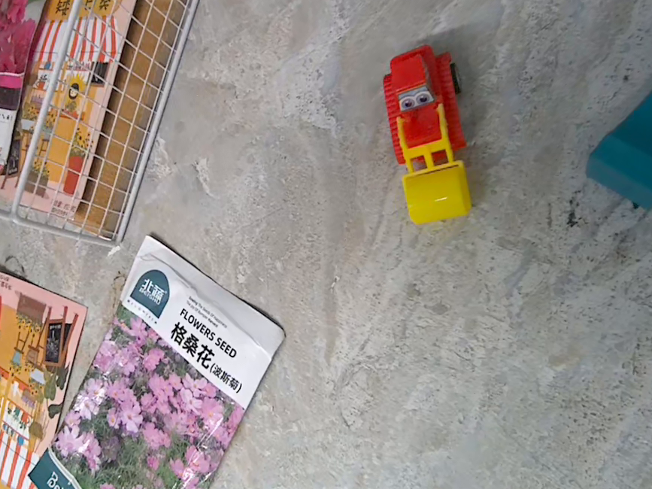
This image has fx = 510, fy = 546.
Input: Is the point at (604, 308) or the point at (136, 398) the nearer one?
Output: The point at (604, 308).
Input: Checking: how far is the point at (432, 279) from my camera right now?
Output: 247 millimeters.
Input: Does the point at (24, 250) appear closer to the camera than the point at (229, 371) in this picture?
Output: No.
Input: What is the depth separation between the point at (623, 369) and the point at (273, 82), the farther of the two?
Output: 74 millimeters.
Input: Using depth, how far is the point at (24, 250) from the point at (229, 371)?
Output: 194 millimeters.
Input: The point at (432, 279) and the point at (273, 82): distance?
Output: 135 millimeters.
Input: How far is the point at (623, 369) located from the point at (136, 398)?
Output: 234 millimeters.
